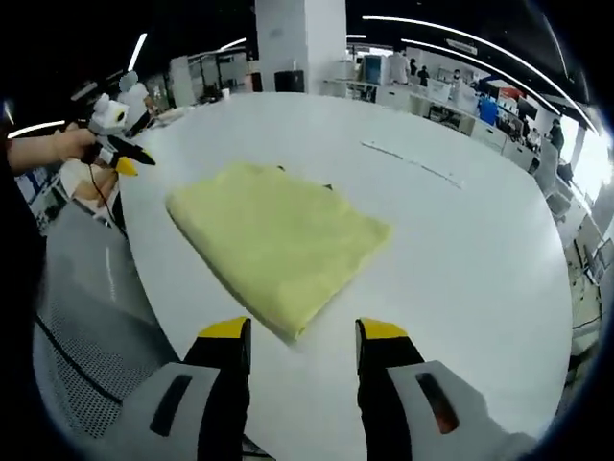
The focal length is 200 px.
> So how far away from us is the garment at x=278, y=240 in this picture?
Roughly 27.0cm
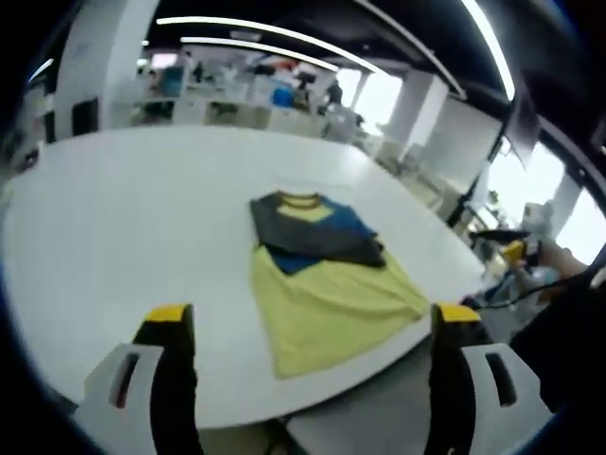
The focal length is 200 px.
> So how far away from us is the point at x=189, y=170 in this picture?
Roughly 52.4cm
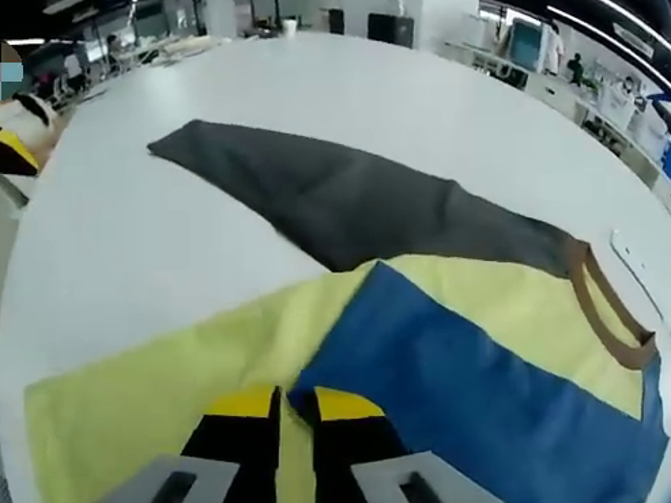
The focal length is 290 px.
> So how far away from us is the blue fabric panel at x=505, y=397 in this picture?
Roughly 11.7cm
